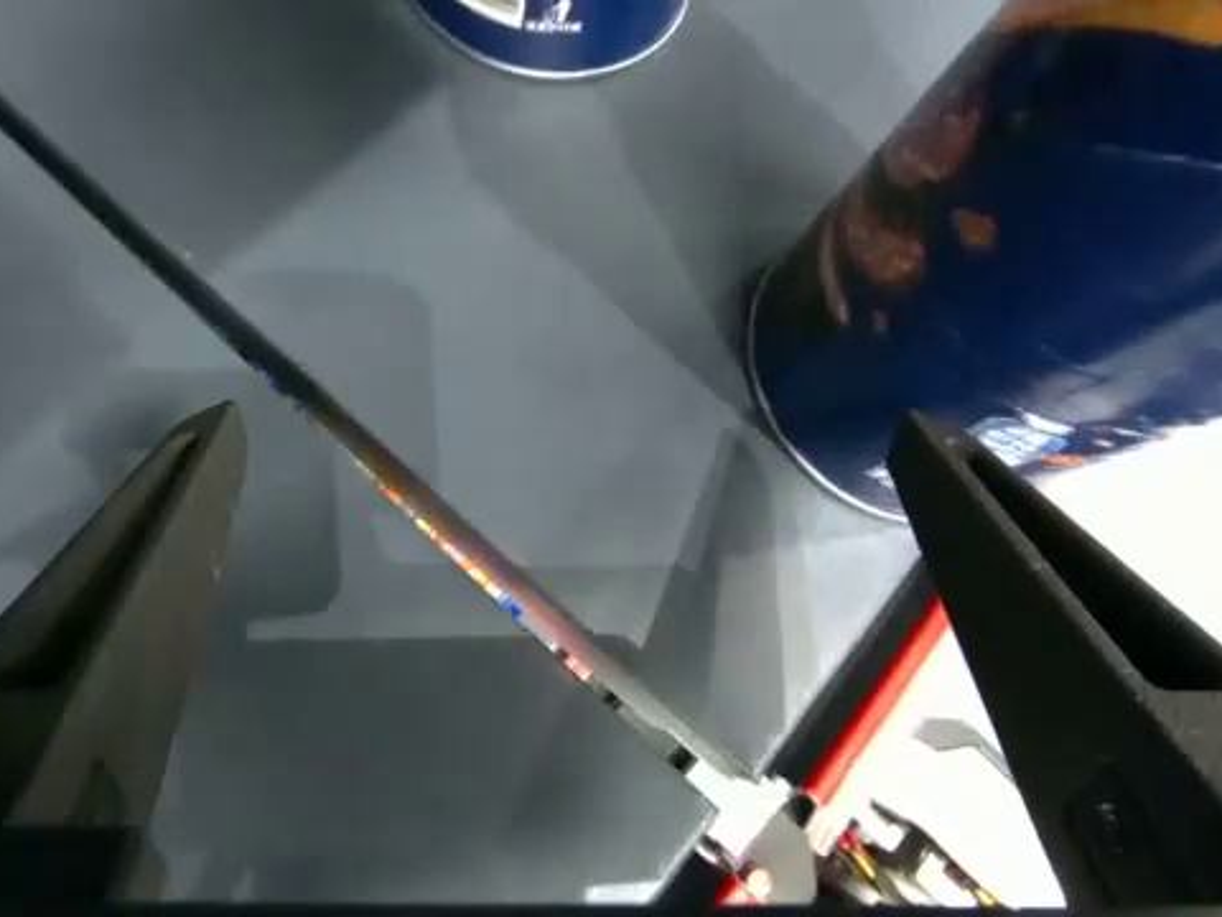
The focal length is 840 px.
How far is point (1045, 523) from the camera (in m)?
0.103
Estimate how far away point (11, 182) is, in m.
0.163
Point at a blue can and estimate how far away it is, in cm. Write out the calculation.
Position in the image: (553, 39)
Edge pixels: (451, 39), (665, 39)
Size in pixels = 665 - 451 = 214 px
Physical size ≈ 4.7 cm
Distance from the camera = focal length * physical size / size in pixels = 840 * 4.7 / 214 = 18.4 cm
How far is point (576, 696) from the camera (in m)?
0.147
